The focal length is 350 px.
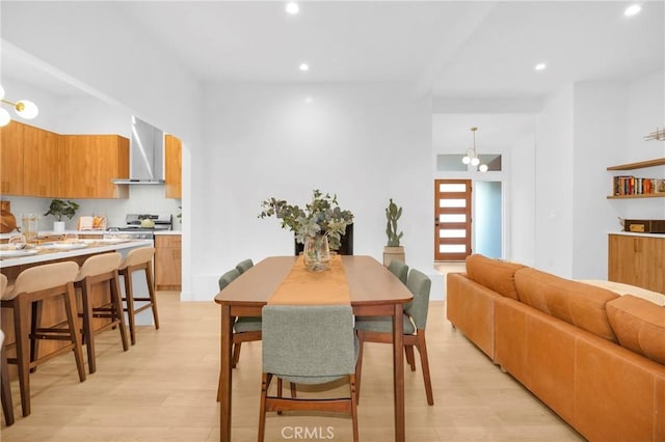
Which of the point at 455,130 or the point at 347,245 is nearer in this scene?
the point at 347,245

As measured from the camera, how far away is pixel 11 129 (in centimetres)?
447

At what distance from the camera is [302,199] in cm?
504

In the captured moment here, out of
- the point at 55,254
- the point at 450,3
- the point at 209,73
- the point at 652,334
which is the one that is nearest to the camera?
the point at 652,334

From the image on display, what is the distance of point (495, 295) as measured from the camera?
2.54m

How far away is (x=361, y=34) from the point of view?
370 cm

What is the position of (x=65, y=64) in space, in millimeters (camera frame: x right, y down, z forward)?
(-1901, -1115, 2523)

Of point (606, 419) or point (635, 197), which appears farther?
point (635, 197)

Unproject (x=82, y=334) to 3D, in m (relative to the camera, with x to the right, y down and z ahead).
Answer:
(-2.00, 0.91, 2.84)

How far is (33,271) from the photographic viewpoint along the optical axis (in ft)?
6.67

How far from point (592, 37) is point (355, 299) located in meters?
4.11

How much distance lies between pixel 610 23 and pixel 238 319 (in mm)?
4387

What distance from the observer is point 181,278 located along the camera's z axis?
16.7 feet

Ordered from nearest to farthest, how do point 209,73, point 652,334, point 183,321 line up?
point 652,334 → point 183,321 → point 209,73

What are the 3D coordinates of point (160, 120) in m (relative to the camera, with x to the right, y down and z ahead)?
(-1.86, -1.08, 3.82)

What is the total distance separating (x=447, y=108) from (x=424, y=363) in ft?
14.9

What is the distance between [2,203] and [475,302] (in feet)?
19.1

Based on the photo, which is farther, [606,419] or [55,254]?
[55,254]

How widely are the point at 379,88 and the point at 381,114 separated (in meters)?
0.37

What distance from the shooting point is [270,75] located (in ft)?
15.4

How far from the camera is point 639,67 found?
456 cm

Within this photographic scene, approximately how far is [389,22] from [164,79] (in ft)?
8.15

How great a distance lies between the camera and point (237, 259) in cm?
502
